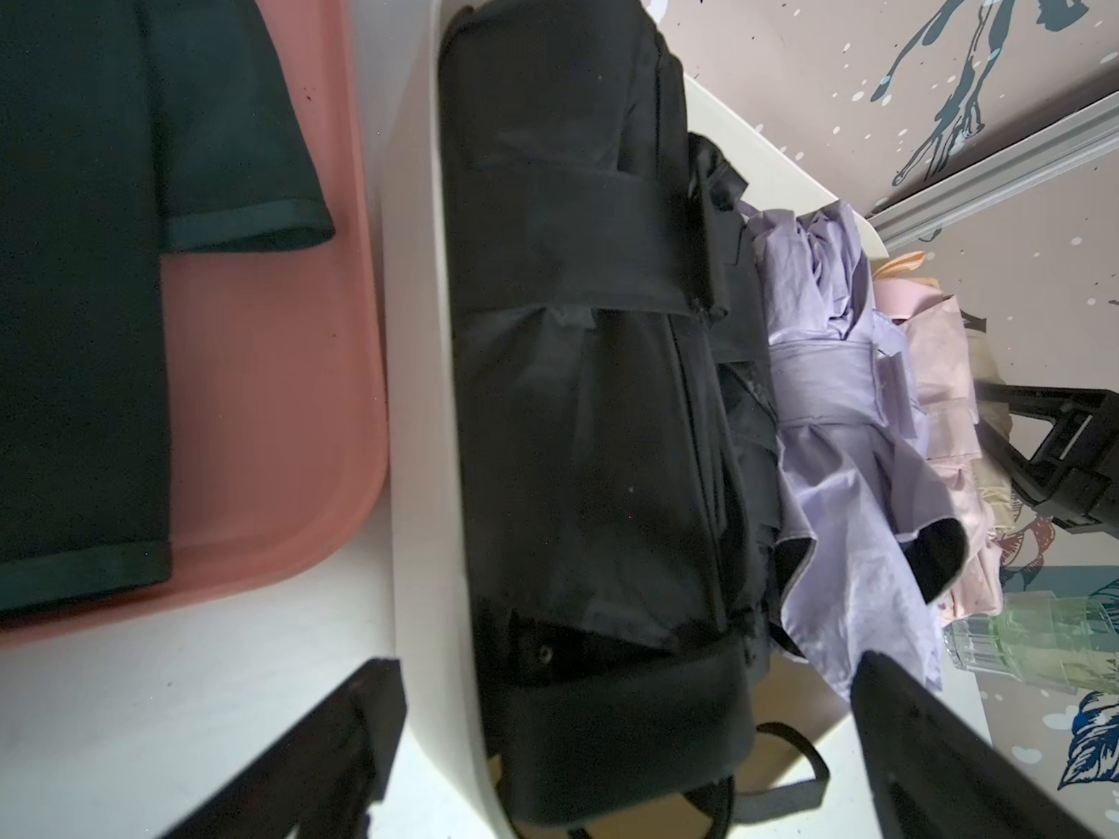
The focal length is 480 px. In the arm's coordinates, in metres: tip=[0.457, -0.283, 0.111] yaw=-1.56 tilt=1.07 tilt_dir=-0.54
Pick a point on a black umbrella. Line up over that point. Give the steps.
Black umbrella: at (583, 360)
Going straight down, the gripper lands at: (630, 674)
Error right in the image ~ -0.016 m
Error up in the image ~ 0.059 m
Image right, in the arm's axes = (cos(yaw), sin(yaw)) = (cos(-1.56), sin(-1.56)) = (0.011, -1.000)
Image up, in the arm's axes = (-sin(yaw), cos(yaw)) = (1.000, 0.011)
Move = error right * image right + error up * image up = -0.016 * (0.011, -1.000) + 0.059 * (1.000, 0.011) = (0.059, 0.017) m
Goal = tip + move = (0.457, -0.283) + (0.059, 0.017) = (0.516, -0.266) m
Length of the move = sqrt(0.059**2 + 0.017**2) = 0.061 m
Lined up before the move (within 0.02 m)? 0.061 >= 0.02, so no
